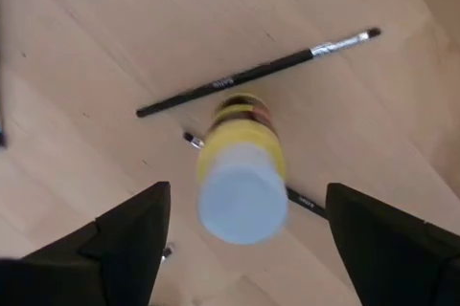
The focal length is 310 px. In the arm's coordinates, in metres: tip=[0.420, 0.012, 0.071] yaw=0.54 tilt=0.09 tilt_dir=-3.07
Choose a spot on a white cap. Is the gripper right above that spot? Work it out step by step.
White cap: pixel (241, 185)
Going straight down, the gripper lands at: (252, 195)
Offset right in the picture ~ -0.003 m
Offset up in the picture ~ 0.012 m
Picture right, in the arm's axes = (cos(yaw), sin(yaw)) = (cos(0.54), sin(0.54)) = (0.858, 0.514)
Picture up, in the arm's axes = (-sin(yaw), cos(yaw)) = (-0.514, 0.858)
Move = offset right * picture right + offset up * picture up = -0.003 * (0.858, 0.514) + 0.012 * (-0.514, 0.858) = (-0.009, 0.009) m
New position = tip + move = (0.420, 0.012) + (-0.009, 0.009) = (0.411, 0.021) m
Distance to move = sqrt((-0.009)**2 + 0.009**2) = 0.013 m
Lined up (within 0.02 m)? 0.013 < 0.02, so yes
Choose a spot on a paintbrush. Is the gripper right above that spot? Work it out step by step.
Paintbrush: pixel (255, 72)
Going straight down, the gripper lands at: (252, 195)
Offset right in the picture ~ 0.001 m
Offset up in the picture ~ 0.035 m
Picture right, in the arm's axes = (cos(yaw), sin(yaw)) = (cos(0.54), sin(0.54)) = (0.858, 0.514)
Picture up, in the arm's axes = (-sin(yaw), cos(yaw)) = (-0.514, 0.858)
Move = offset right * picture right + offset up * picture up = 0.001 * (0.858, 0.514) + 0.035 * (-0.514, 0.858) = (-0.017, 0.031) m
New position = tip + move = (0.420, 0.012) + (-0.017, 0.031) = (0.403, 0.043) m
Distance to move = sqrt((-0.017)**2 + 0.031**2) = 0.035 m
Lined up (within 0.02 m)? 0.035 >= 0.02, so no
